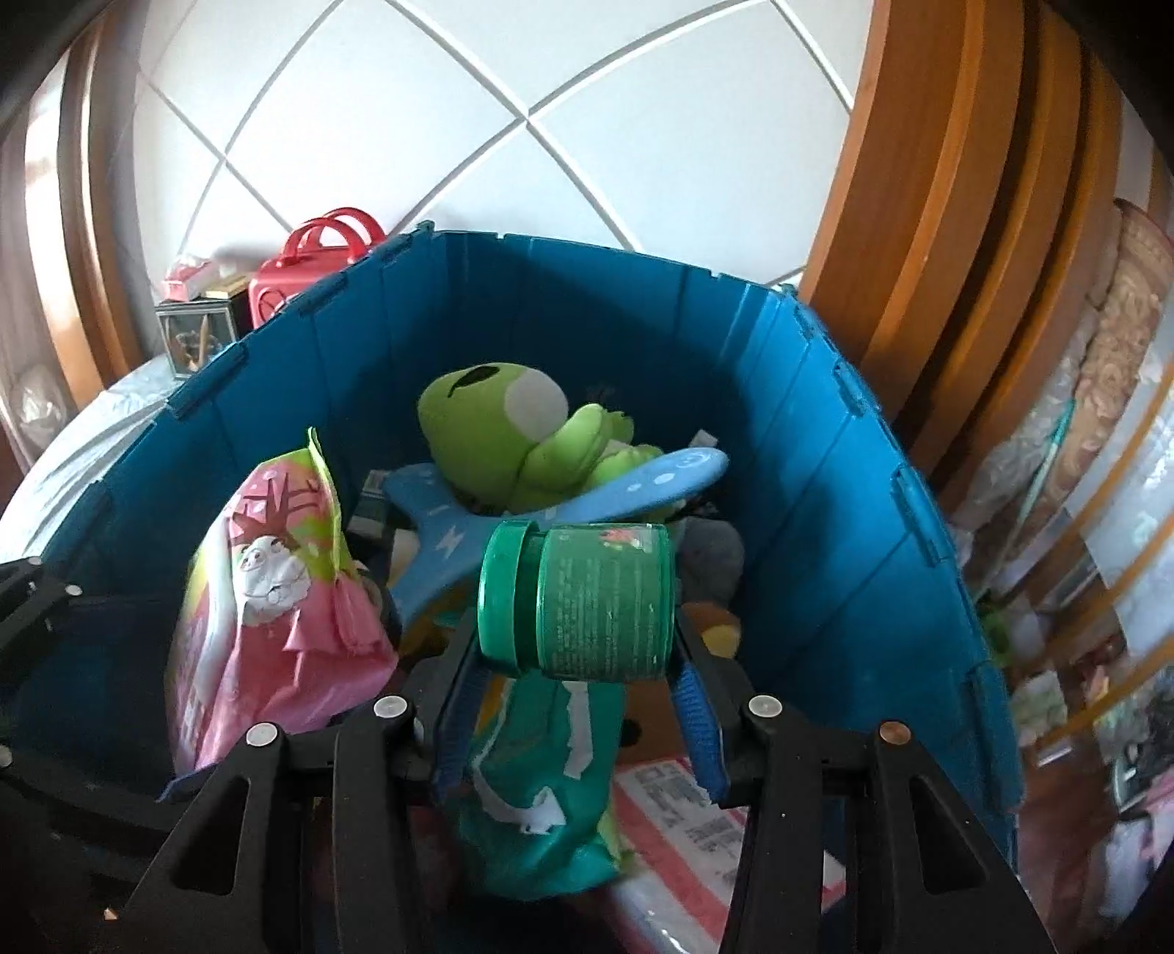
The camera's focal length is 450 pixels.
Would a 8 centimetres slot accommodate the green jar near x=577, y=601 widthwise?
1. Yes 2. No
1.
How far does the red handbag near x=303, y=260 lie from the point of view of this shot?
1. 214.8 centimetres 2. 49.9 centimetres 3. 103.6 centimetres
2.
I want to know how far the green plush frog near x=503, y=439 is from the camera.
1. 56.3 centimetres 2. 28.8 centimetres
2.
Roughly how far is the green plush frog near x=503, y=439 from the red handbag near x=303, y=260 in the actual scene?
1. 51.6 centimetres 2. 82.8 centimetres
1.
